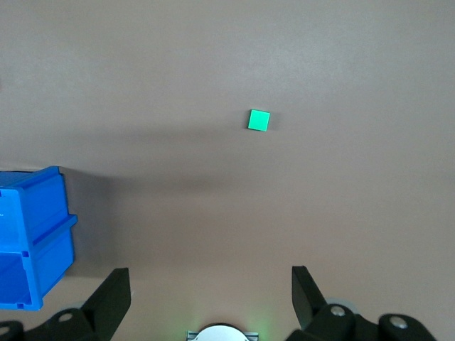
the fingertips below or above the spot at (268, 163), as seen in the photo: below
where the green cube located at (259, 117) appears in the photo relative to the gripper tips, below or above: above
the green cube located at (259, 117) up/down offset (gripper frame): 4.7 inches up
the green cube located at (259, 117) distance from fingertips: 15.6 inches
